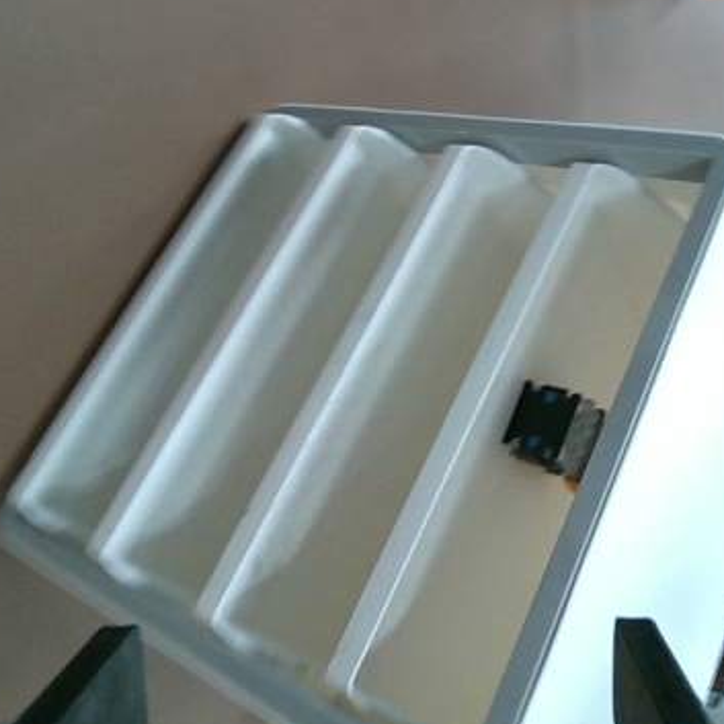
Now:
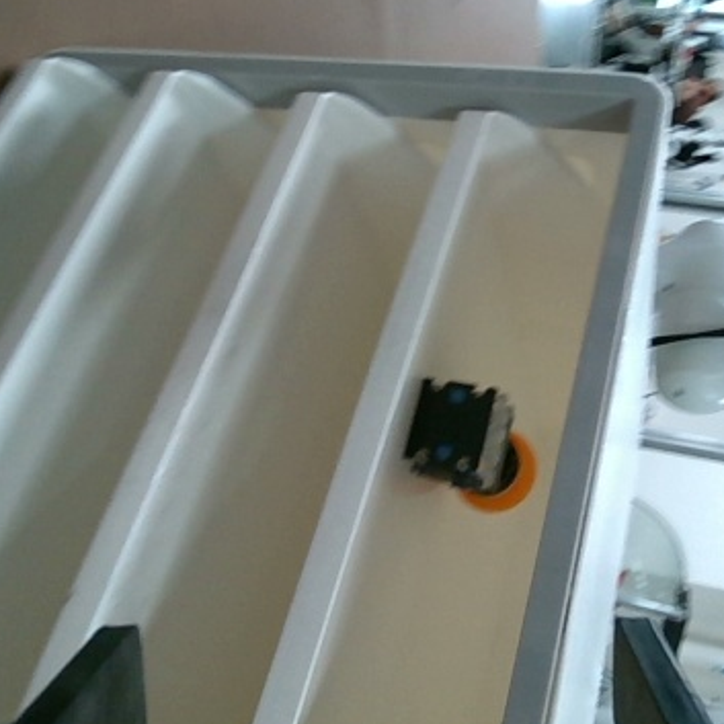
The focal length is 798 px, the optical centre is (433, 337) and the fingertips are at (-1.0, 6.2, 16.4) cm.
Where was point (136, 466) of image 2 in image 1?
[297, 428]
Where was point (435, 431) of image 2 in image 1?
[530, 424]
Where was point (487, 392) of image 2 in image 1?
[573, 396]
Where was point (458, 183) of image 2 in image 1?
[560, 225]
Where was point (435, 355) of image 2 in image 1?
[536, 363]
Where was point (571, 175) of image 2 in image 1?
[671, 215]
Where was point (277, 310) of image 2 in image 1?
[419, 318]
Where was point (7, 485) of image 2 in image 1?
[217, 433]
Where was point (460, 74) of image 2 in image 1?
[576, 132]
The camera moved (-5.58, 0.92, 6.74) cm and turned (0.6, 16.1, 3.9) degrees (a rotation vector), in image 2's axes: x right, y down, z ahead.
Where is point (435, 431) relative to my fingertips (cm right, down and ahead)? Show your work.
Same point in image 1: (530, 424)
Lens distortion: small
With the camera's turn undone = (530, 424) rotated by (-0.6, -16.1, -3.9) degrees = (310, 434)
Shift in x = 310 − 435 = -125 px
Pixels from centre = 310 − 433 = -123 px
Depth = (focal length × move right − pixels from centre × move ahead) ÷ shift = (798 × (-5.58) − (-123) × 6.74) ÷ (-125) = (-4452.84 − (-829.02)) ÷ (-125) = -3623.82 ÷ (-125) = 29.0 cm
Right of the camera = (x − centre x) × depth ÷ focal length = (435 − 433) × 29.0 ÷ 798 = 0.1 cm
Down from the camera = (y − centre y) × depth ÷ focal length = (431 − 337) × 29.0 ÷ 798 = 3.4 cm
Offset = (right, down, depth) − fingertips = (0.1, 3.4, 29.0) − (-1.0, 6.2, 16.4) = (1.1, -2.8, 12.6) cm
Would the fingertips close on that exact spot? no
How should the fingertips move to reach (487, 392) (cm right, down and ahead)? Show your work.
Same point in image 1: (573, 396)
Lens distortion: small
With the camera's turn undone = (573, 396) rotated by (-0.6, -16.1, -3.9) degrees = (351, 402)
Shift in x = 351 − 487 = -136 px
Pixels from centre = 351 − 433 = -82 px
Depth = (focal length × move right − pixels from centre × move ahead) ÷ shift = (798 × (-5.58) − (-82) × 6.74) ÷ (-136) = (-4452.84 − (-552.68)) ÷ (-136) = -3900.16 ÷ (-136) = 28.7 cm
Right of the camera = (x − centre x) × depth ÷ focal length = (487 − 433) × 28.7 ÷ 798 = 1.9 cm
Down from the camera = (y − centre y) × depth ÷ focal length = (392 − 337) × 28.7 ÷ 798 = 2.0 cm
Offset = (right, down, depth) − fingertips = (1.9, 2.0, 28.7) − (-1.0, 6.2, 16.4) = (2.9, -4.2, 12.3) cm
Would the fingertips close on that exact spot? no
